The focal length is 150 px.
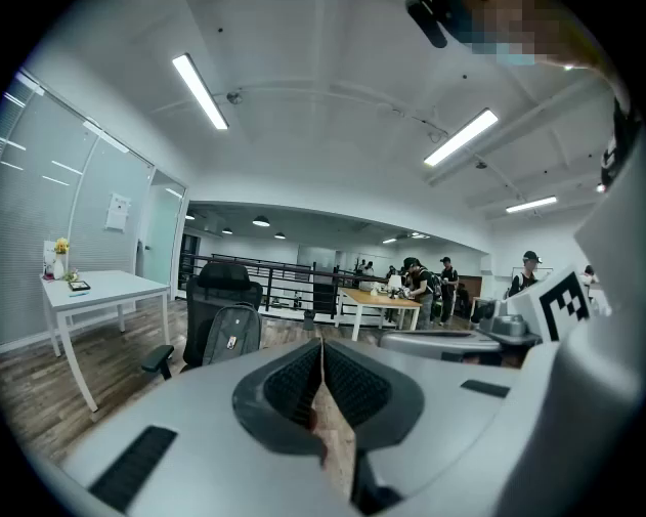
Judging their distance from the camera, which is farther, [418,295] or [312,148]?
[312,148]

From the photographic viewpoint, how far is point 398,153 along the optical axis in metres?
2.871

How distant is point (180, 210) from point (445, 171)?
5941 mm

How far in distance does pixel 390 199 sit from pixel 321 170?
1666mm

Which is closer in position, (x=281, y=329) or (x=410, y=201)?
(x=281, y=329)

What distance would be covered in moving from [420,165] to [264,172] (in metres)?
3.616

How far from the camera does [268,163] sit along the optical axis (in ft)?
9.772

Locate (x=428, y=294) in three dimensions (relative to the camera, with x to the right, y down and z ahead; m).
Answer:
(1.629, 0.550, 2.087)

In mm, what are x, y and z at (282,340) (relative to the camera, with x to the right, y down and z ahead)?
(-594, 1197, 2047)

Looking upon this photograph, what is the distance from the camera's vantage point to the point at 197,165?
8.589 feet

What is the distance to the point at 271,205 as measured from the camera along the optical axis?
3004mm

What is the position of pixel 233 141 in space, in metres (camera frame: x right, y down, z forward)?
(-1.968, -2.615, 2.665)

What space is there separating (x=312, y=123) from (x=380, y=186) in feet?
6.470

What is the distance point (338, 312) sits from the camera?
2900mm

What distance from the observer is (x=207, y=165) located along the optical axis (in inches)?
111.50

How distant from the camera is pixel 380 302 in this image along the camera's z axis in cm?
205.4

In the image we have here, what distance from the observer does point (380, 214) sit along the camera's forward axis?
10.552 feet

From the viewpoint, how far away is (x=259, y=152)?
2.932 m

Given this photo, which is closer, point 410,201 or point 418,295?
point 418,295

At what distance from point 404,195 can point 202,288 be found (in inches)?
159.62

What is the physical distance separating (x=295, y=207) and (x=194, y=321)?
2704 millimetres
